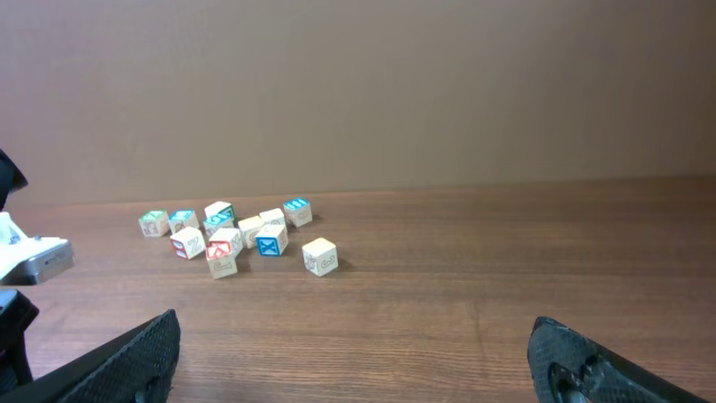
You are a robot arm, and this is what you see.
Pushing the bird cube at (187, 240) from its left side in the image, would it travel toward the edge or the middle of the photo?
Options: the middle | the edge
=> the middle
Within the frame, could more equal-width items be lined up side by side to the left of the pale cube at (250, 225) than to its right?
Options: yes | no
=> no
